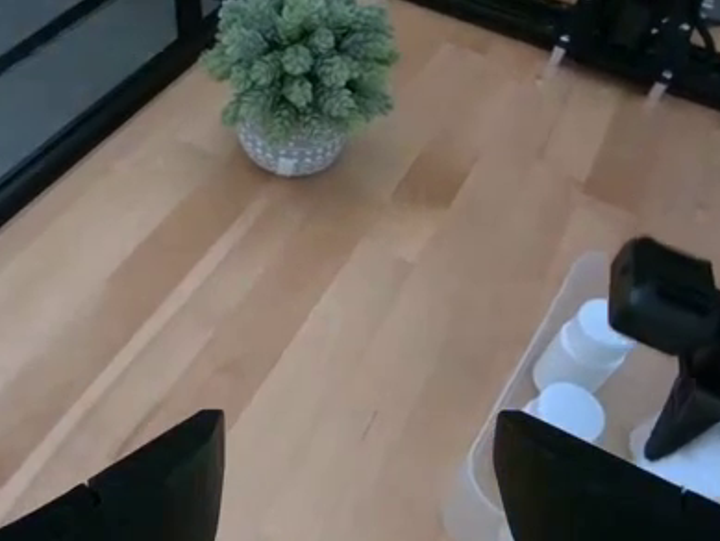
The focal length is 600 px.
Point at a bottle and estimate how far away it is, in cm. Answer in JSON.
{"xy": [587, 351], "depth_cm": 36.3}
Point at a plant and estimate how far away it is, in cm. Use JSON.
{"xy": [304, 54], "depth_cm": 42.0}
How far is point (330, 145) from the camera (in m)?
0.489
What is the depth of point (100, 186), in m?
0.505
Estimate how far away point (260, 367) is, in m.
0.417
